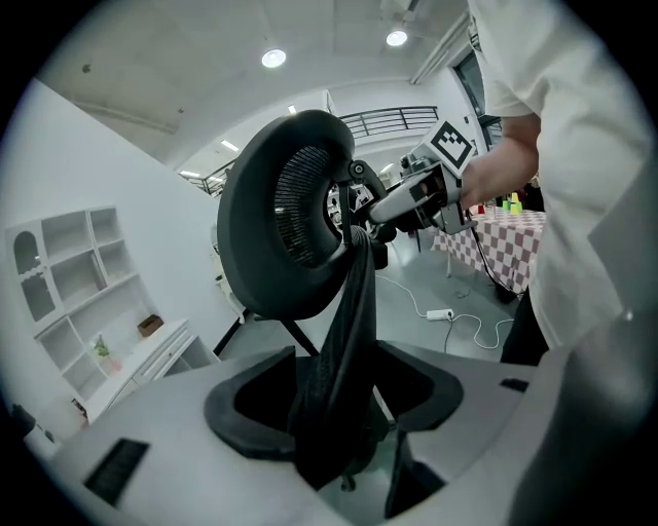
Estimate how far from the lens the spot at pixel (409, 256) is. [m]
2.40 metres
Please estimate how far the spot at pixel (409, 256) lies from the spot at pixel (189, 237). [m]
3.26 metres
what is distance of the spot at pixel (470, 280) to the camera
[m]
1.33 metres
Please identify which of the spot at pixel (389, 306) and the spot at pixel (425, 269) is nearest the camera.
The spot at pixel (389, 306)
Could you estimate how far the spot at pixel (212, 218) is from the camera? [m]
2.16 metres
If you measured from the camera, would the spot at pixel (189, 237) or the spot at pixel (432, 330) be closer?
The spot at pixel (432, 330)
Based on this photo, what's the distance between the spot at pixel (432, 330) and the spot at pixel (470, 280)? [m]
0.82 metres
